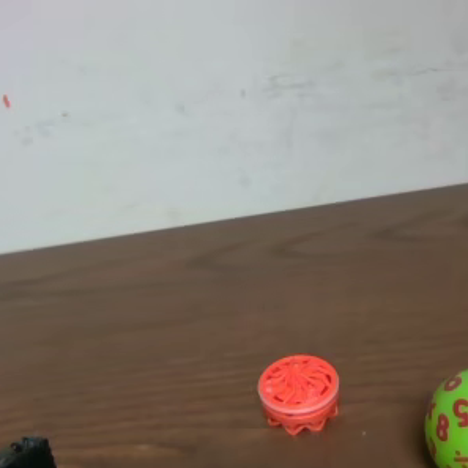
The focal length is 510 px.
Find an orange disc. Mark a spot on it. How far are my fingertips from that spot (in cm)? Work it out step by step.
Where the fingertips would meet: pixel (284, 465), depth ≈ 9.5 cm
Orange disc: pixel (297, 385), depth ≈ 32.1 cm
Ahead = object depth - fingertip depth = 32.1 - 9.5 = 22.6 cm
Right of the fingertips ≈ 0.6 cm
Down from the fingertips ≈ 2.9 cm
Distance = √(ahead² + right² + down²) = √(22.6² + 0.6² + 2.9²) = 22.8 cm
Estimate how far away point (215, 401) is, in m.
0.352
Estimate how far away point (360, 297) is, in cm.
44.1
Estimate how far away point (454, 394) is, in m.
0.252
